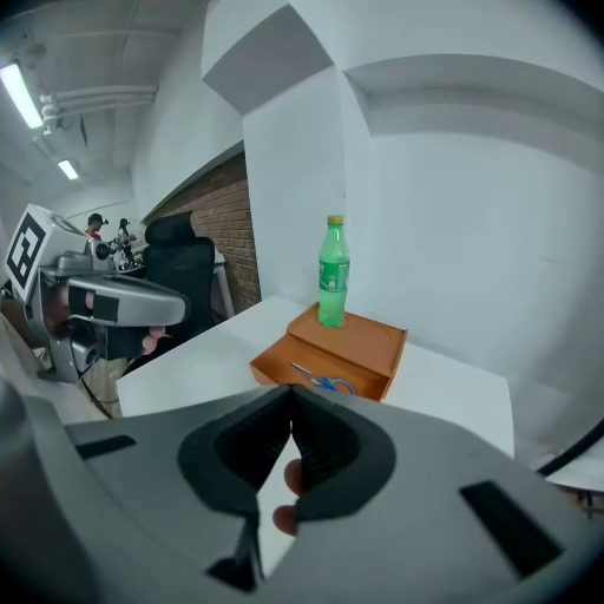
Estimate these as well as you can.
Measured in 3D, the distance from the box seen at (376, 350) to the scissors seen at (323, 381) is 4.8 inches.
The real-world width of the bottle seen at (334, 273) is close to 2.2 inches.
